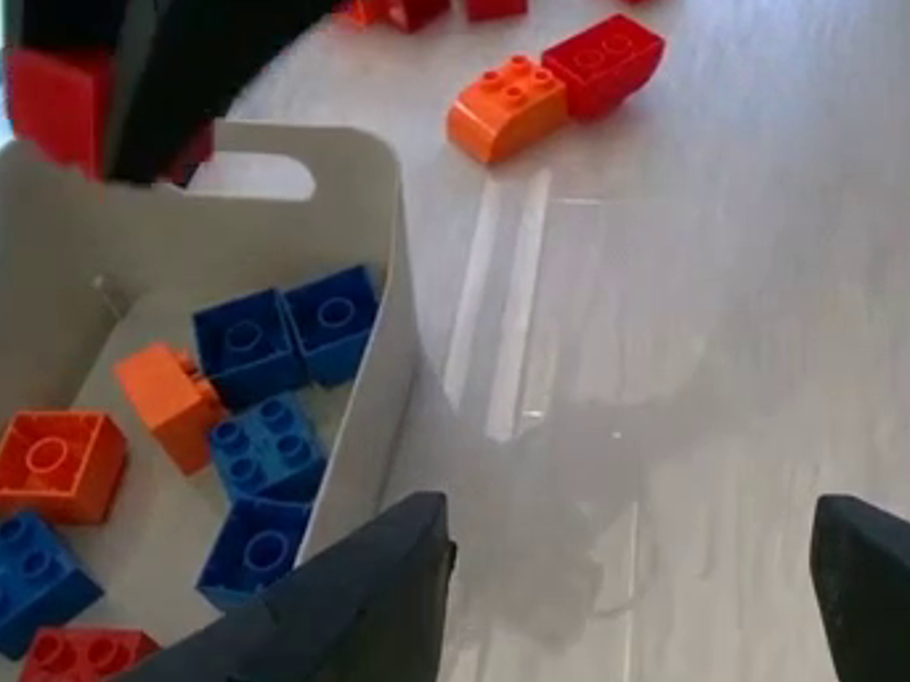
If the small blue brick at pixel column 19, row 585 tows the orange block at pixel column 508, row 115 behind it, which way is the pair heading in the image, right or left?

Left

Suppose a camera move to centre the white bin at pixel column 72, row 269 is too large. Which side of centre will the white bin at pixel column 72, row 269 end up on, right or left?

Right

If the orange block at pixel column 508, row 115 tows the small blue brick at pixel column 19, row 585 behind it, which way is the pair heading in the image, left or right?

Right

